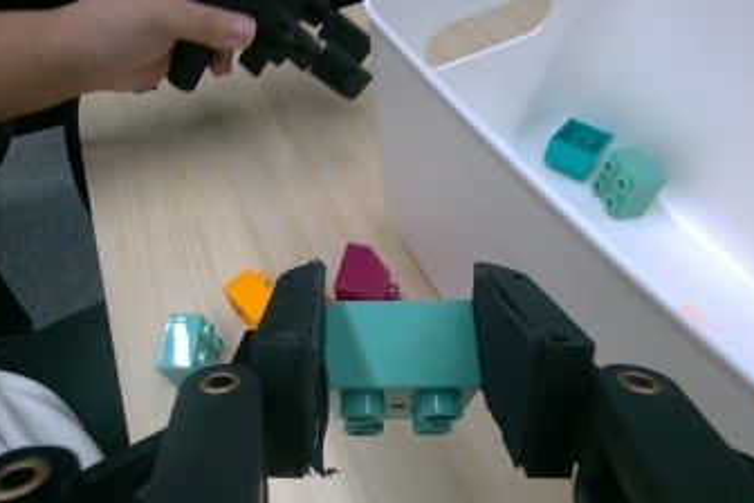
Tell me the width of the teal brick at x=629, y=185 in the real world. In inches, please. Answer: 1.4
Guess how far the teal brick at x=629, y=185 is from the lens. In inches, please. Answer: 11.6
